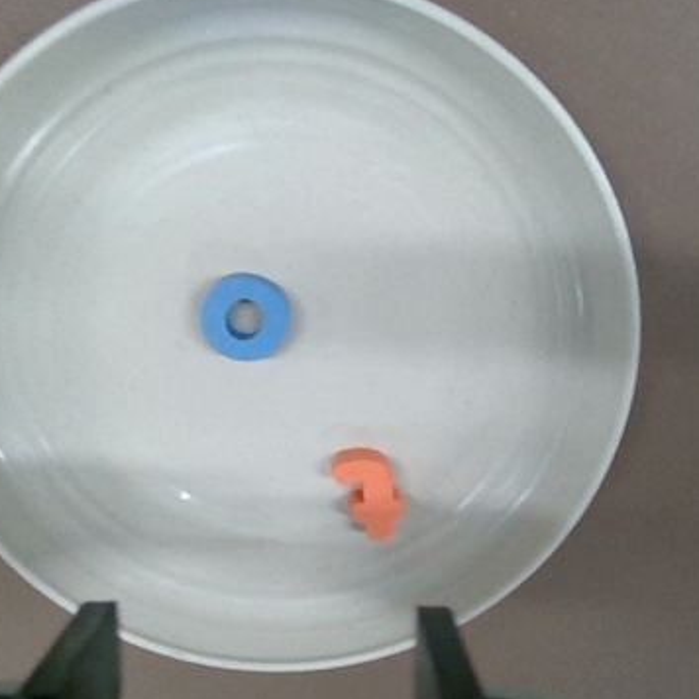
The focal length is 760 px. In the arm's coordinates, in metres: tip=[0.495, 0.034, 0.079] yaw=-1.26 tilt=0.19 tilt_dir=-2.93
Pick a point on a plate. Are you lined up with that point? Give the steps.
Plate: pixel (309, 132)
Spot straight below the gripper: (288, 481)
Offset right in the image ≈ 0.009 m
Offset up in the image ≈ 0.105 m
Image right, in the arm's axes = (cos(yaw), sin(yaw)) = (cos(-1.26), sin(-1.26)) = (0.306, -0.952)
Image up, in the arm's axes = (-sin(yaw), cos(yaw)) = (0.952, 0.306)
Move = offset right · image right + offset up · image up = 0.009 · (0.306, -0.952) + 0.105 · (0.952, 0.306) = (0.103, 0.024) m
Goal = tip + move = (0.495, 0.034) + (0.103, 0.024) = (0.598, 0.058) m
Distance to move = √(0.103² + 0.024²) = 0.106 m
Lined up (within 0.02 m)? 0.106 ≥ 0.02, so no
